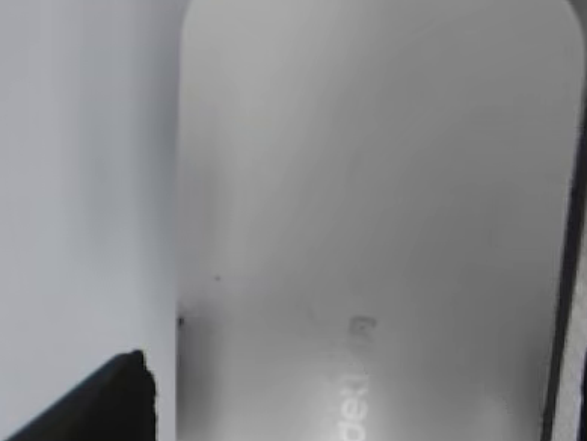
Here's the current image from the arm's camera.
The eraser at (378, 316) lies at a distance from the spot at (417, 319) of about 0.7 cm.
The eraser at (378, 316) lies at roughly 12.4 cm from the camera.
In the depth comparison of the spot at (100, 326) and the spot at (307, 379), the closer one is the spot at (307, 379).
The range from the camera to the spot at (101, 351) is 17.0 cm.
The camera depth at the spot at (376, 263) is 12.2 cm.
Comparing the spot at (417, 319) with the spot at (6, 216), the nearer to the camera is the spot at (417, 319).
